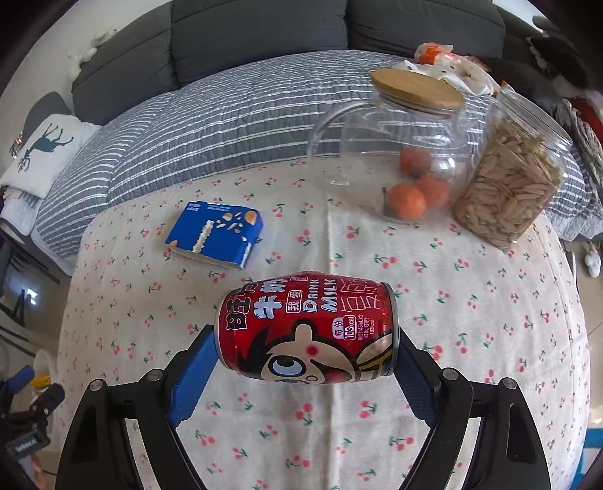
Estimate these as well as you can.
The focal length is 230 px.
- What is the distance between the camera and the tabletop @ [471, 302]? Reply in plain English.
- From where the picture was taken, the tabletop @ [471, 302] is about 0.164 metres away.
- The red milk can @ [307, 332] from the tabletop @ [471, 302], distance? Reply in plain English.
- The segment joining the red milk can @ [307, 332] and the tabletop @ [471, 302] has a length of 0.164 metres.
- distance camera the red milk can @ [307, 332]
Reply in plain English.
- The red milk can @ [307, 332] is at a depth of 0.092 metres.
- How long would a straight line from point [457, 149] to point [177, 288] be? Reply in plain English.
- Measured point to point, point [457, 149] and point [177, 288] are 0.297 metres apart.
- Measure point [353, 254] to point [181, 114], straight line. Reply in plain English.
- The estimated distance from point [181, 114] to point [353, 254] is 0.402 metres.
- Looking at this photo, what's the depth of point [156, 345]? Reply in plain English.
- From where the picture was taken, point [156, 345] is about 0.182 metres away.
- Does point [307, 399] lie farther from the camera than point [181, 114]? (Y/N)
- N.
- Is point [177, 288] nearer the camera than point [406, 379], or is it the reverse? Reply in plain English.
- The nearer to the camera, of point [177, 288] and point [406, 379], is point [406, 379].
